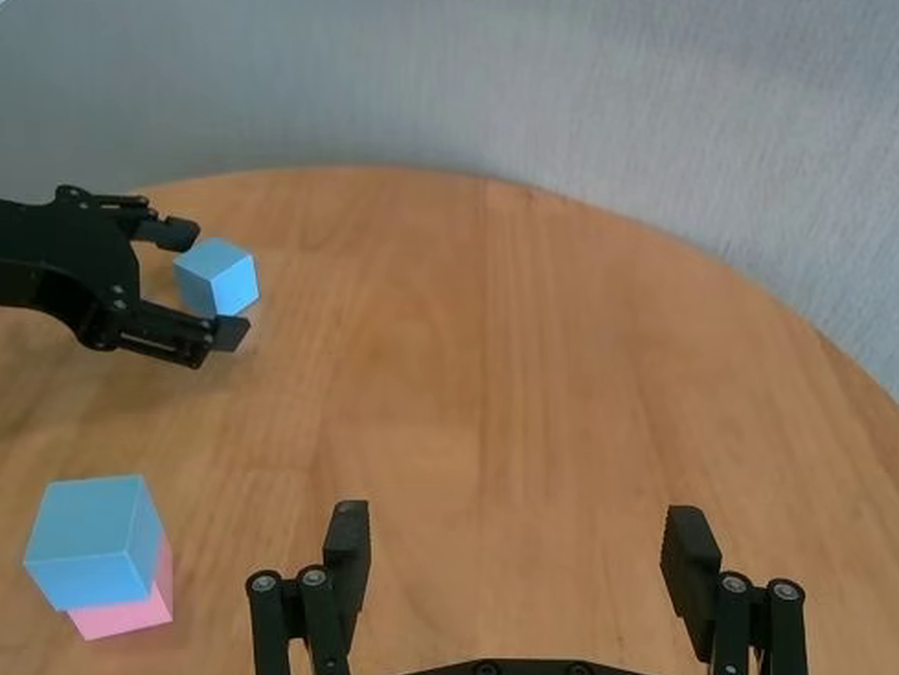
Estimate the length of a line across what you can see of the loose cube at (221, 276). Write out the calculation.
True size ≈ 4.1 cm
Opposite edges: (178, 282), (256, 272)
Size in pixels = √((256 - 178)² + (282 - 272)²) = 79 px
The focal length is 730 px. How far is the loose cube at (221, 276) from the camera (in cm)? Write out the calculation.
Depth = focal length · true size / size in pixels = 730 · 4.1 / 79 = 37.9 cm
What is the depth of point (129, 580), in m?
0.231
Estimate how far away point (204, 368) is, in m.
0.367
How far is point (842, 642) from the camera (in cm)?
27.7
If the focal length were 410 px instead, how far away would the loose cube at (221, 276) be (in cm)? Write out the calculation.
Depth = focal length · true size / size in pixels = 410 · 4.1 / 79 = 21.3 cm
